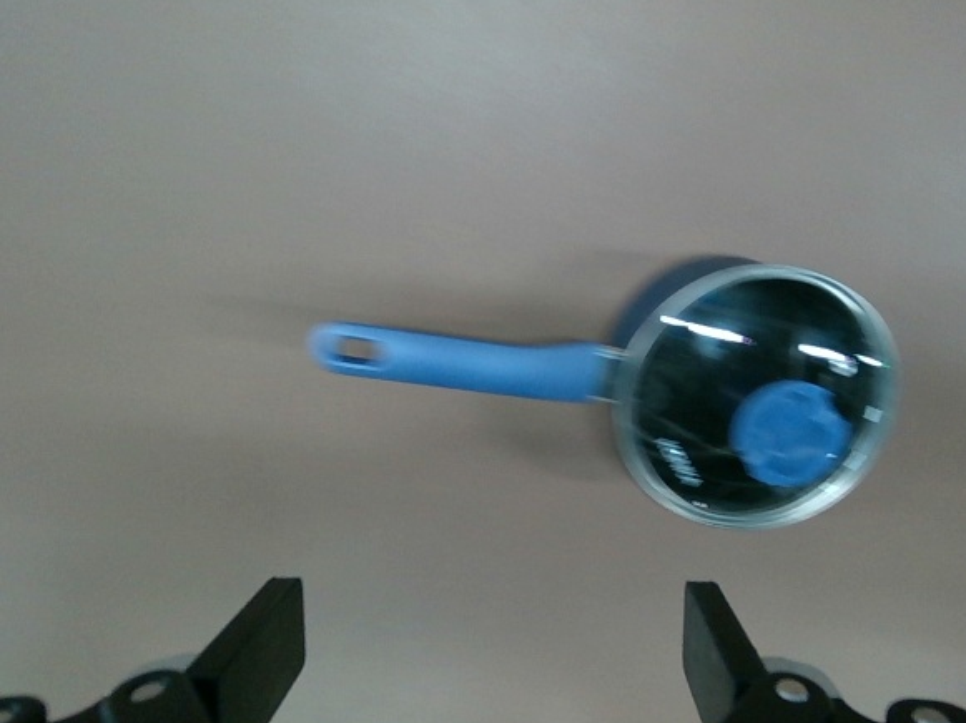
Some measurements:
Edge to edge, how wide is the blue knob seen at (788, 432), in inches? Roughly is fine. Best guess: 2 inches.
